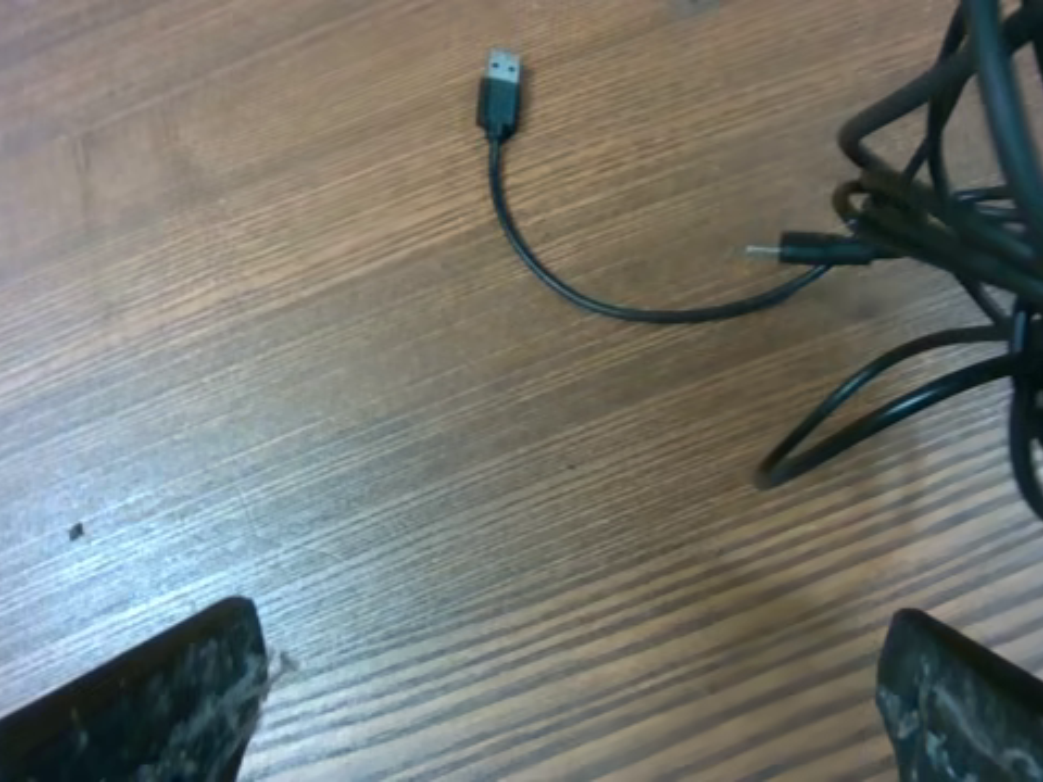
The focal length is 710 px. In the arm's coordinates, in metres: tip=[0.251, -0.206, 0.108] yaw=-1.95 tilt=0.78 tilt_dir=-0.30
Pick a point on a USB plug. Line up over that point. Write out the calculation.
USB plug: pixel (500, 85)
Going straight down, the gripper lands at: (608, 632)
Offset right in the picture ≈ -0.037 m
Offset up in the picture ≈ 0.184 m
Picture right, in the arm's axes = (cos(yaw), sin(yaw)) = (cos(-1.95), sin(-1.95)) = (-0.370, -0.929)
Picture up, in the arm's axes = (-sin(yaw), cos(yaw)) = (0.929, -0.370)
Move = offset right × picture right + offset up × picture up = -0.037 × (-0.370, -0.929) + 0.184 × (0.929, -0.370) = (0.185, -0.034) m
Target = tip + move = (0.251, -0.206) + (0.185, -0.034) = (0.436, -0.240) m
Length of the move = √(0.185² + (-0.034)²) = 0.188 m
Already lined up (within 0.02 m)? 0.188 ≥ 0.02, so no
